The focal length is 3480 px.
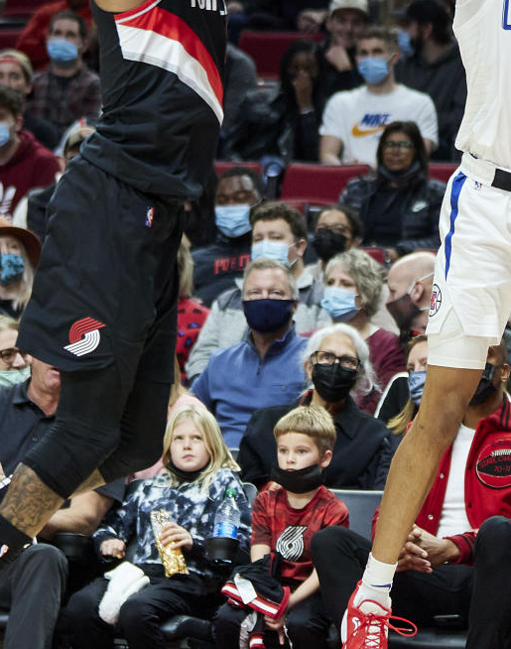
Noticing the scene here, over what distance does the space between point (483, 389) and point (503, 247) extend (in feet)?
12.5

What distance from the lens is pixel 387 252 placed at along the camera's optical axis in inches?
687

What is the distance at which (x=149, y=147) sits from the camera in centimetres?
862

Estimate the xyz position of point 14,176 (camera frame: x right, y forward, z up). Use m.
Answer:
(-1.37, 19.78, 0.84)

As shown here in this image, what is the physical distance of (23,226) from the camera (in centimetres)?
1827

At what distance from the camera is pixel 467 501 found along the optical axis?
1279 cm

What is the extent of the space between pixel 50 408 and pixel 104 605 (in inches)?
47.3

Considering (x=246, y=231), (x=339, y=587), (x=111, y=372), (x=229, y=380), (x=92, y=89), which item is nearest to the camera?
(x=111, y=372)

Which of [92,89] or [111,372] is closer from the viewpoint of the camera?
[111,372]

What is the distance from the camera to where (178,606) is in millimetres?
12945

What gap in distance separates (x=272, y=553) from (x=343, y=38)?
914cm

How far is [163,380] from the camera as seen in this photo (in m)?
8.94

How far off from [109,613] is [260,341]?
2.89 m

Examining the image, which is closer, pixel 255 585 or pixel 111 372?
pixel 111 372

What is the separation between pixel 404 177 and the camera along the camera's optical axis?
18.2m

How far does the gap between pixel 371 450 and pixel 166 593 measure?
1.31 metres

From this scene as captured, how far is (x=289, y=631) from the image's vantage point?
12305 millimetres

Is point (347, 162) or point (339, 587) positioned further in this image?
point (347, 162)

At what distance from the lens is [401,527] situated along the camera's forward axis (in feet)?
30.4

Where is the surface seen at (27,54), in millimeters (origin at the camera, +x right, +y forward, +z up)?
(-1547, 23594, 1832)

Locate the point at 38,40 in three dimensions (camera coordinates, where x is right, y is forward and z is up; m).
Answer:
(-1.47, 23.54, 1.92)

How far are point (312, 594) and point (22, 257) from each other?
513 cm

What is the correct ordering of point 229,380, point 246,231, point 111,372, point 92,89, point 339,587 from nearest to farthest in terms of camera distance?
point 111,372 → point 339,587 → point 229,380 → point 246,231 → point 92,89
